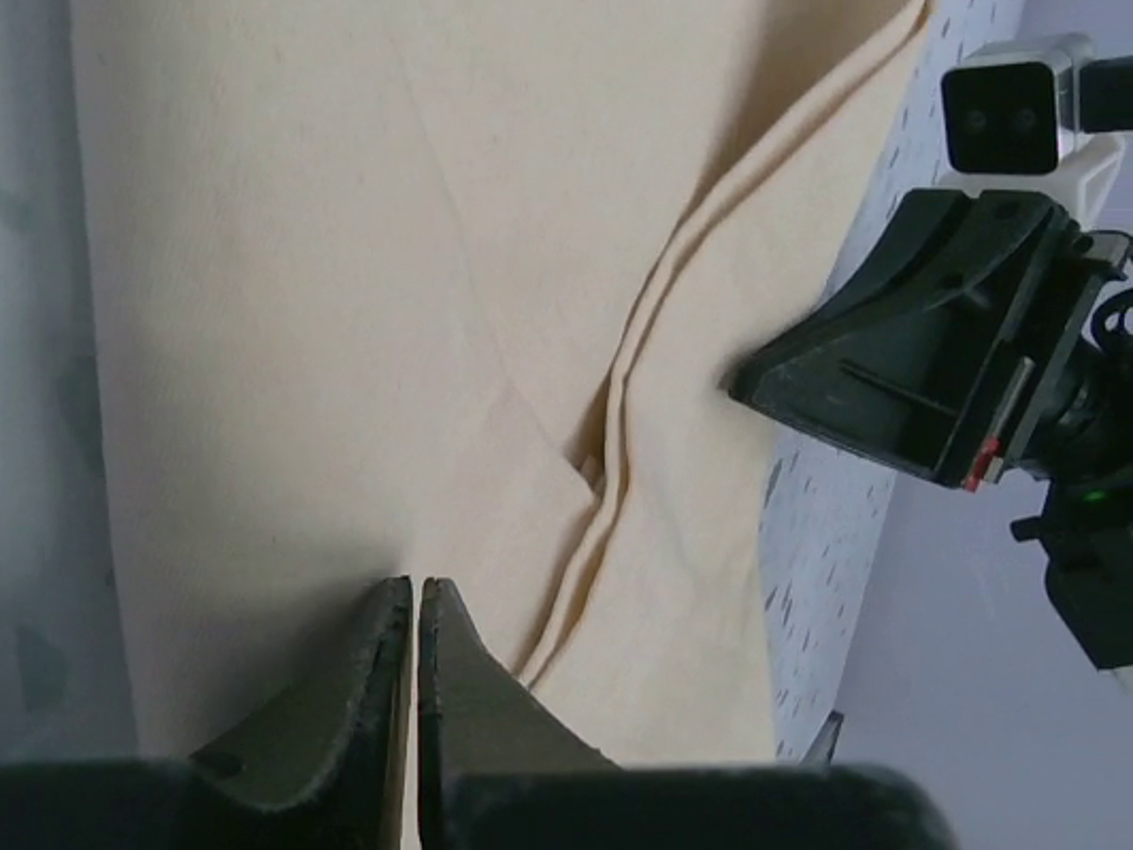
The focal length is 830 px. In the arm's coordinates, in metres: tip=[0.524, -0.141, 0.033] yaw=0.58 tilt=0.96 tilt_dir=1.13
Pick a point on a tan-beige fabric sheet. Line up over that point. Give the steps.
Tan-beige fabric sheet: pixel (454, 207)
Where the gripper would land: (374, 564)
Error right in the image: about 0.031 m
Error up in the image: about 0.061 m
Image right, in the arm's axes = (cos(yaw), sin(yaw)) = (cos(0.58), sin(0.58)) = (0.836, 0.548)
Image up, in the arm's axes = (-sin(yaw), cos(yaw)) = (-0.548, 0.836)
Move = error right * image right + error up * image up = 0.031 * (0.836, 0.548) + 0.061 * (-0.548, 0.836) = (-0.008, 0.068) m
Target = tip + move = (0.524, -0.141) + (-0.008, 0.068) = (0.516, -0.073) m
Length of the move = sqrt((-0.008)^2 + 0.068^2) = 0.068 m
Lined up to begin with (within 0.02 m)? 0.068 >= 0.02, so no
